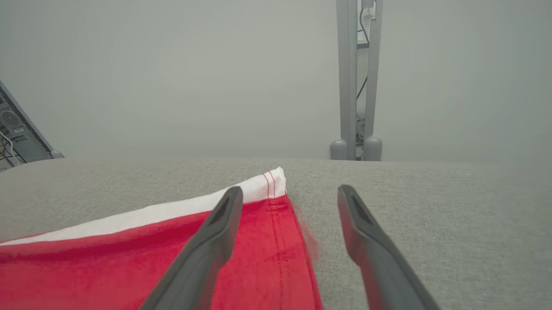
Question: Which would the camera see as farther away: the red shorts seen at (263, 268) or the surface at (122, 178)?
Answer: The surface at (122, 178)

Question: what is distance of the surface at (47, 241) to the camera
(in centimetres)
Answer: Approx. 19.6 centimetres

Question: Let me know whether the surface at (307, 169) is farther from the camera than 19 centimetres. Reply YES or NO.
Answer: YES

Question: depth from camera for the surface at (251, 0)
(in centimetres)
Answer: Approx. 44.4 centimetres

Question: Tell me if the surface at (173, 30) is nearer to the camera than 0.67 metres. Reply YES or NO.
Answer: YES

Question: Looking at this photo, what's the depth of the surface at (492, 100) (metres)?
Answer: Approx. 0.419 metres

